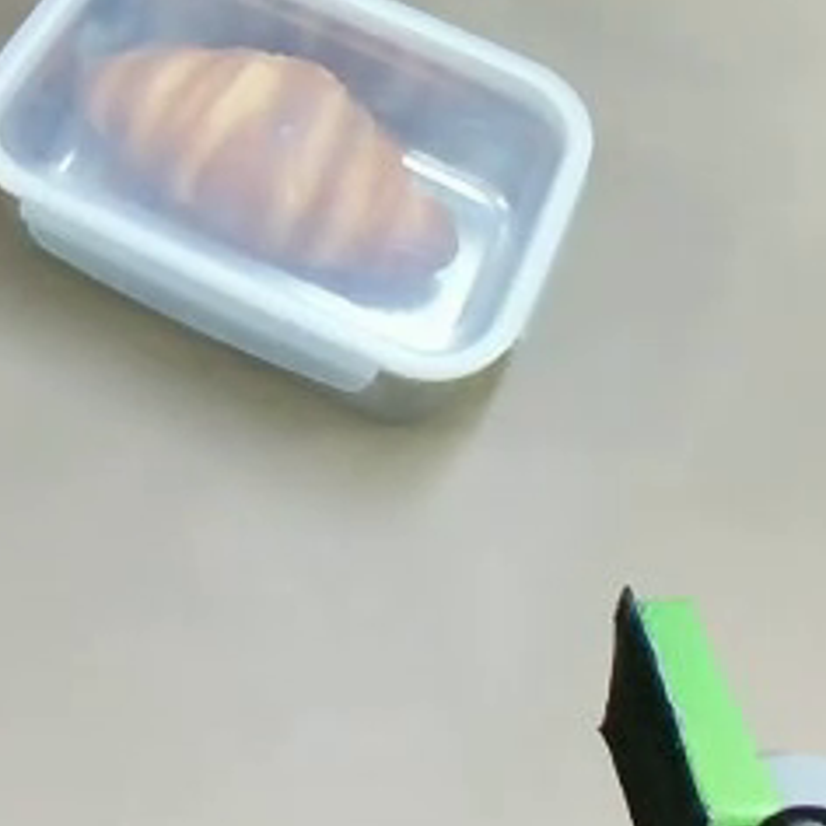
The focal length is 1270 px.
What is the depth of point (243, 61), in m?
0.446
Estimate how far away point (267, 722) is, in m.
0.372
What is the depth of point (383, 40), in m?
0.440
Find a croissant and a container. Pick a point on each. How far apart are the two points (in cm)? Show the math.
Croissant: pixel (250, 138), depth ≈ 43.0 cm
Container: pixel (484, 127), depth ≈ 44.6 cm
Gap across the image ≈ 8.4 cm
Depth gap = 44.6 - 43.0 = 1.6 cm
Total distance = sqrt(gap across the image^2 + depth gap^2) = sqrt(8.4^2 + 1.6^2) = 8.6 cm
